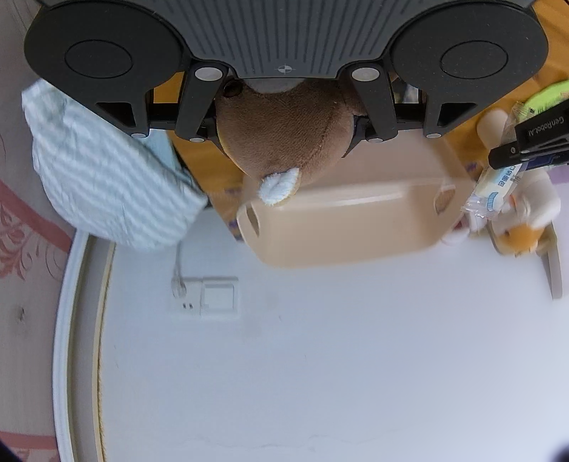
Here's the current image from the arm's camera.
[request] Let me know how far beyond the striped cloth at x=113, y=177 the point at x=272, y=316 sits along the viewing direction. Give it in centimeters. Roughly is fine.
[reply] ~15 cm
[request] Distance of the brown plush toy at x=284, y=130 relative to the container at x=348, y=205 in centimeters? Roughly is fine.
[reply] ~40 cm
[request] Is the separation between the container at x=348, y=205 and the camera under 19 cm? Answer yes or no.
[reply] no
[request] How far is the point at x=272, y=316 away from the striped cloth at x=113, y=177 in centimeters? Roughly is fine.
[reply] ~39 cm
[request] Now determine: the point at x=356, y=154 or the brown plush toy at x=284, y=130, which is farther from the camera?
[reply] the point at x=356, y=154
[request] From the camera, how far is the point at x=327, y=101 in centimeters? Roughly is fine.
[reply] ~8 cm
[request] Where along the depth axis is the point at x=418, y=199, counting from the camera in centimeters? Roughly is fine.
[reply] ~43 cm
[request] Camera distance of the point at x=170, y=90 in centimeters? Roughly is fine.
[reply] ~27 cm
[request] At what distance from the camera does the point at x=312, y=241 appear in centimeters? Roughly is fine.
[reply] ~44 cm
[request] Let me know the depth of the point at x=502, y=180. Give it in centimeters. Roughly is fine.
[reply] ~18 cm
